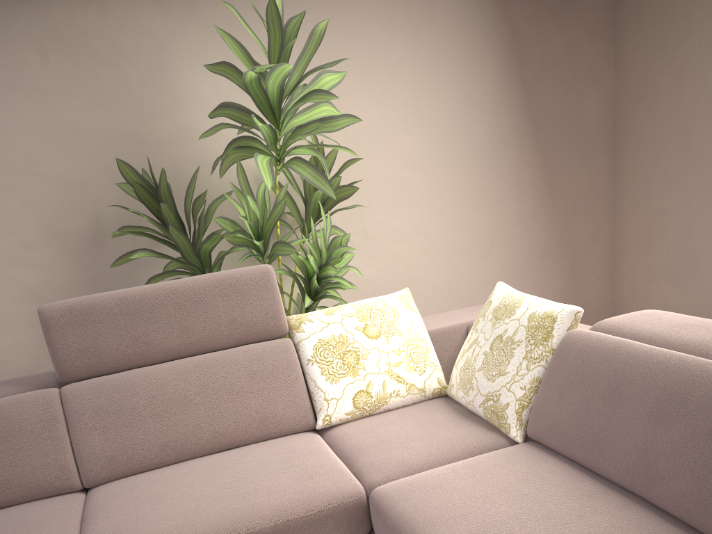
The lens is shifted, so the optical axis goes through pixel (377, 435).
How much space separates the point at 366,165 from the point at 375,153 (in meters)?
0.08

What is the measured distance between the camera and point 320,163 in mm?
2724

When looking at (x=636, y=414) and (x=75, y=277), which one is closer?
(x=636, y=414)

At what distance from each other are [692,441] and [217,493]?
1.25 m

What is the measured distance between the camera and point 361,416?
224 centimetres

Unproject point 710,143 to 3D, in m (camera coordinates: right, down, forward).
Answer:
(1.57, -1.37, 2.96)

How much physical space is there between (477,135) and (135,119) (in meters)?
1.66

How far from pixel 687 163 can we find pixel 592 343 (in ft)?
6.55

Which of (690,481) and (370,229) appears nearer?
(690,481)

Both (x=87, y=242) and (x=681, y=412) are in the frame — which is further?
(x=87, y=242)

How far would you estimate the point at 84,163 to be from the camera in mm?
2701

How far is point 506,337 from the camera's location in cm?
200

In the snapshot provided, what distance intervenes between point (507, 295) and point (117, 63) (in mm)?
1935

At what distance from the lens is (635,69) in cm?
327

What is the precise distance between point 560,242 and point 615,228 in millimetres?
368

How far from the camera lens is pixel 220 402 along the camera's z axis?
7.01ft

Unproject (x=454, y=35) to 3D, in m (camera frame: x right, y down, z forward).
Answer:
(0.37, -1.94, 3.06)

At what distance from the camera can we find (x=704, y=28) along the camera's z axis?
284cm

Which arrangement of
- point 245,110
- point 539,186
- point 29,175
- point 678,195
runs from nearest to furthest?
point 245,110, point 29,175, point 678,195, point 539,186

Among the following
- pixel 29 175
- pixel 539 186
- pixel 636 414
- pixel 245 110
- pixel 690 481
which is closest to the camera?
pixel 690 481

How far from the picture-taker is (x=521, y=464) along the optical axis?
174 centimetres

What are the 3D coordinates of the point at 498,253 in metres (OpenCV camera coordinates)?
(0.67, -1.01, 3.50)

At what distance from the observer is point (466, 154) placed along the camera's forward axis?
3266 mm
